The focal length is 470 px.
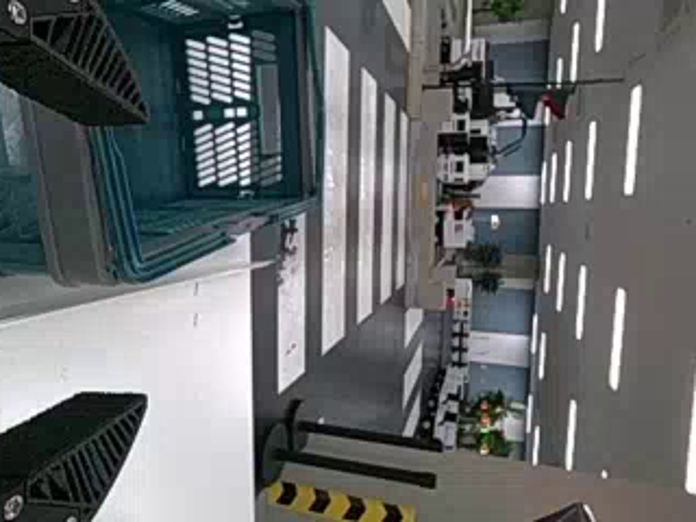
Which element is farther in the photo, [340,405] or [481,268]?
[481,268]

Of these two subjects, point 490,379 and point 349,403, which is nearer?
point 349,403

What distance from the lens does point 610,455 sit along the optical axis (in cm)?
585.9

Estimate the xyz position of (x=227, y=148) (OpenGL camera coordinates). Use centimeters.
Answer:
(-13.1, 12.2, -50.6)

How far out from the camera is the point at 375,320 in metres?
4.930

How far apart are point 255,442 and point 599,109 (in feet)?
24.472

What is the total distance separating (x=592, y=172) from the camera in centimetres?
767.9

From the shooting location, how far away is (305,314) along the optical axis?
117.72 inches

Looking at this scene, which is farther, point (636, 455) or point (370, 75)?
point (636, 455)

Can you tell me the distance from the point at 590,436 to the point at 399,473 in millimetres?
5652

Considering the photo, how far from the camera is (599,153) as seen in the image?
7.345m

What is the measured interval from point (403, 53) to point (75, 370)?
5.968 m

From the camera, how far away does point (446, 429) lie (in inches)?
370.92

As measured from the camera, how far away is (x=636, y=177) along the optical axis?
18.326 ft

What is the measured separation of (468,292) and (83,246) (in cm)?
1281.6

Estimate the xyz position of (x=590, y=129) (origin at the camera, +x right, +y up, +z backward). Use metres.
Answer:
(4.036, 2.200, -8.021)

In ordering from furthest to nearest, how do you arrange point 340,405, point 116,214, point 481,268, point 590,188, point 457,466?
point 481,268
point 590,188
point 340,405
point 457,466
point 116,214

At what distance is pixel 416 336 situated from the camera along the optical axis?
314.04 inches

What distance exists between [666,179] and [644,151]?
0.805 metres

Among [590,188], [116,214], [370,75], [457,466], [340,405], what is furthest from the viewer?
[590,188]

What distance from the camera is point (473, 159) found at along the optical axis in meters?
9.462

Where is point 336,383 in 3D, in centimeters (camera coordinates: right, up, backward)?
(-9.8, -97.2, -373.2)

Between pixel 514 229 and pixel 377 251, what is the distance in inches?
377.23
